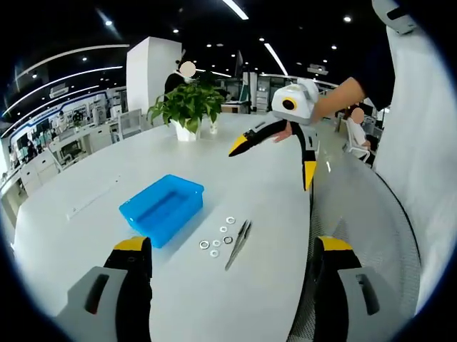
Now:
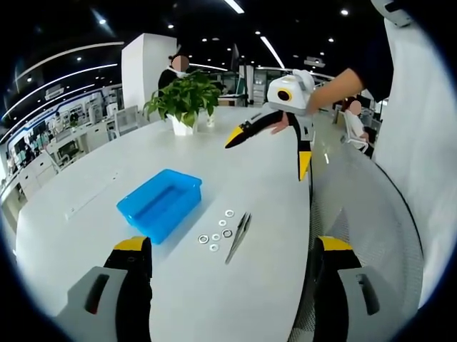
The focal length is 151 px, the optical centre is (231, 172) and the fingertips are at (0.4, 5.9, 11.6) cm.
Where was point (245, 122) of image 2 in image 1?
[249, 131]
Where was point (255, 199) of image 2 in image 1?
[256, 207]
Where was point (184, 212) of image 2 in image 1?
[186, 218]
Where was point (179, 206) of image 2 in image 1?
[181, 212]
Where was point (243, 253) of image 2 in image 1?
[243, 259]
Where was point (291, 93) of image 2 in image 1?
[296, 102]
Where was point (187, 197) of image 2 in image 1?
[189, 202]
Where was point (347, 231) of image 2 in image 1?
[347, 240]
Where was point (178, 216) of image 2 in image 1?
[180, 221]
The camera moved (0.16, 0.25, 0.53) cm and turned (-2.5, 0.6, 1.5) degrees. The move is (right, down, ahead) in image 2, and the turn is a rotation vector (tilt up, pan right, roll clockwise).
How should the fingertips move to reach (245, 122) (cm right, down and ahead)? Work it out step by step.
Match in image 1: (249, 131)
Lens distortion: small
Corrected for the turn = (249, 131) rotated by (2.5, -0.6, -1.5) degrees = (246, 123)
Parallax in x = 246 - 245 = 1 px, too small to triangulate
Depth ≈ 29.4 cm
Right of the camera ≈ 3.0 cm
Down from the camera ≈ -10.0 cm
Offset = (right, down, depth) - fingertips = (3.0, -10.0, 29.4) - (0.4, 5.9, 11.6) = (2.6, -15.9, 17.8) cm
Is that point where the fingertips would close? no
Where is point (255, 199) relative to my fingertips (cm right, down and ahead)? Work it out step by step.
Match in image 1: (256, 207)
Lens distortion: small
Corrected for the turn = (256, 207) rotated by (2.5, -0.6, -1.5) degrees = (255, 199)
Parallax in x = 255 - 255 = 0 px, too small to triangulate
Depth ≈ 34.7 cm
Right of the camera ≈ 5.6 cm
Down from the camera ≈ 6.5 cm
Offset = (right, down, depth) - fingertips = (5.6, 6.5, 34.7) - (0.4, 5.9, 11.6) = (5.2, 0.6, 23.1) cm
Is that point where the fingertips would close? no
